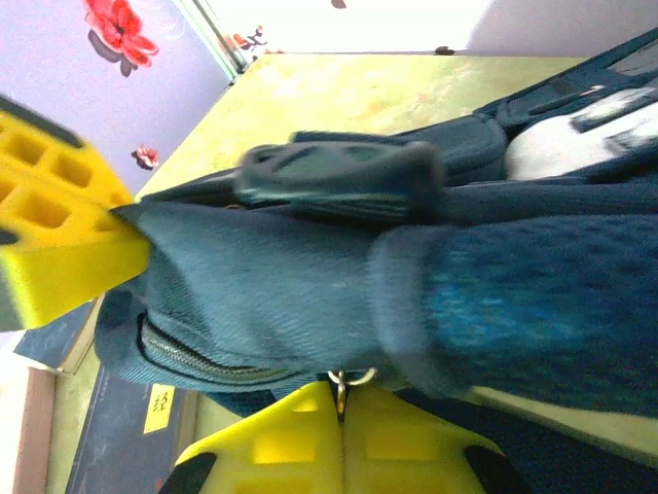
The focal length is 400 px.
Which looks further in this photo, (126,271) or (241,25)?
(241,25)

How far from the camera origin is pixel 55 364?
42.6 cm

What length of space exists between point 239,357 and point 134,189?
65.4 centimetres

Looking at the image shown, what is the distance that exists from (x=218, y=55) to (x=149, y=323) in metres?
0.693

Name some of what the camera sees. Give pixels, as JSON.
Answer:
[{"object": "metal zipper pull ring", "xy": [350, 378]}]

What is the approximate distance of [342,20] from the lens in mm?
505

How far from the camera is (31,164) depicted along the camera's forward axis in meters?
0.117

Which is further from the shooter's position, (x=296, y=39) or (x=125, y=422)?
(x=296, y=39)

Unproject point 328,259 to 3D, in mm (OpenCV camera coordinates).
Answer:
(-1, 2, 75)

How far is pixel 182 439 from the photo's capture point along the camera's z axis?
309mm

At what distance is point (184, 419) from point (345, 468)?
0.309 metres

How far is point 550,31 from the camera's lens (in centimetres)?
37.4

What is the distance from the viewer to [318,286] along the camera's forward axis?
7.4 cm

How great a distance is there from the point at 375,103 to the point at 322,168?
0.407 meters

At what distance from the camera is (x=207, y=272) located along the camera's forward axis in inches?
3.60

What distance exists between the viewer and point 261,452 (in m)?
0.068

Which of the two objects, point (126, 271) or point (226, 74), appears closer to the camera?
point (126, 271)

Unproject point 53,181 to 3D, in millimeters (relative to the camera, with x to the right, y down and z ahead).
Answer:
(-77, -18, 110)
